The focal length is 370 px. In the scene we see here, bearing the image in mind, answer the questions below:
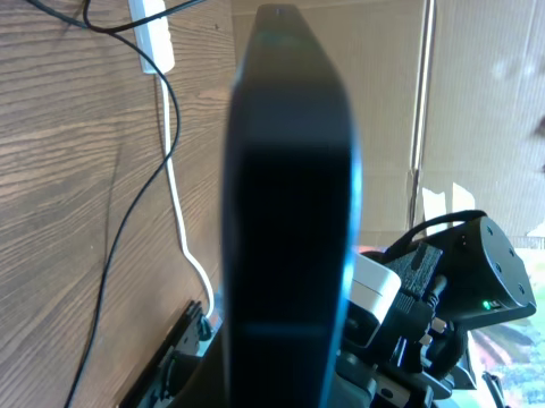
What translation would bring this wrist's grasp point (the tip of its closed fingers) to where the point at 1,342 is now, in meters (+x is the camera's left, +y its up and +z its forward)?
(0.232, -0.088, 0.215)

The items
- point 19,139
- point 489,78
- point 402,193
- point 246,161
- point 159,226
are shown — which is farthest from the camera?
point 402,193

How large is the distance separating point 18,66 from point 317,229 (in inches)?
15.08

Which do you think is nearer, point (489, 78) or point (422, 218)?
point (489, 78)

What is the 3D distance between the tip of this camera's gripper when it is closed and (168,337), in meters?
0.564

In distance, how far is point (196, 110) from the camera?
68.9 cm

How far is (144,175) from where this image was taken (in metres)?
0.525

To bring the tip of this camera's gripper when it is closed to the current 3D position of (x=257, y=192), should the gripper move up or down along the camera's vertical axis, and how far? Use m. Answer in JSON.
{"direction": "up", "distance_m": 0.035}

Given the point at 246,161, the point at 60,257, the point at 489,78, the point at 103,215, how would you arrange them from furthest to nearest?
the point at 489,78
the point at 103,215
the point at 60,257
the point at 246,161

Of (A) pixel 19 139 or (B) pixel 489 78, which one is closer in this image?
(A) pixel 19 139

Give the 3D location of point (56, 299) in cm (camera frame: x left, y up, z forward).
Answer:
(22.3, -9.9, 36.8)

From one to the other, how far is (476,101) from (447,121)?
0.069 metres

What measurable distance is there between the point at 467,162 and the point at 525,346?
55.3 cm

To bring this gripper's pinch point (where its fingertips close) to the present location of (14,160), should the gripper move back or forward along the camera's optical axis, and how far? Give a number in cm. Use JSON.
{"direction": "forward", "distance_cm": 22.2}

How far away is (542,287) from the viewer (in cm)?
95.3

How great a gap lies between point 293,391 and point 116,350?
495mm

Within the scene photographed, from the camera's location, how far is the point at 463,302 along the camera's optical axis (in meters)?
0.230

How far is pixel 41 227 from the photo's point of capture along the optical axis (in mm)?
348

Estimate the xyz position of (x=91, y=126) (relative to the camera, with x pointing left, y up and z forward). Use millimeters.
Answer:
(209, 90, 414)

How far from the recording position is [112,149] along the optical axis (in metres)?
0.452

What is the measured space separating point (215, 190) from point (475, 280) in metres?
0.620

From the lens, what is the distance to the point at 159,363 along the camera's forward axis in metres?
0.544

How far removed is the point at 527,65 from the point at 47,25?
879 millimetres

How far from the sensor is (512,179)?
2.861 ft

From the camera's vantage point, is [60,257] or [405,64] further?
[405,64]

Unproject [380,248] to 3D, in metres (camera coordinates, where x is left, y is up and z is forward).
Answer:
(-0.285, -0.119, 0.991)

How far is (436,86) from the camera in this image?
838 millimetres
